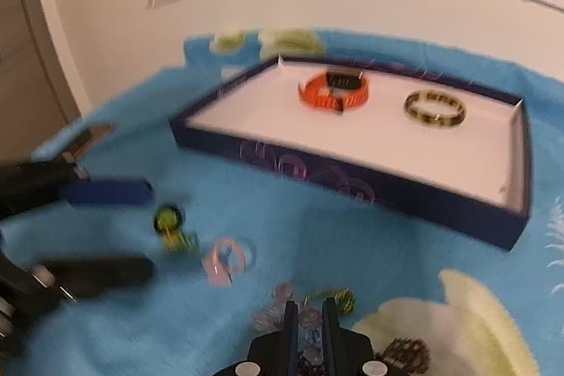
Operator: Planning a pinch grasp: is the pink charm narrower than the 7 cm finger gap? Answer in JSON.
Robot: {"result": true}
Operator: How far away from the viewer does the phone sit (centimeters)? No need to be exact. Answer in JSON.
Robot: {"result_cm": 33}
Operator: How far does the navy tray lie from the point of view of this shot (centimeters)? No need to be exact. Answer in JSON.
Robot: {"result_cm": 19}
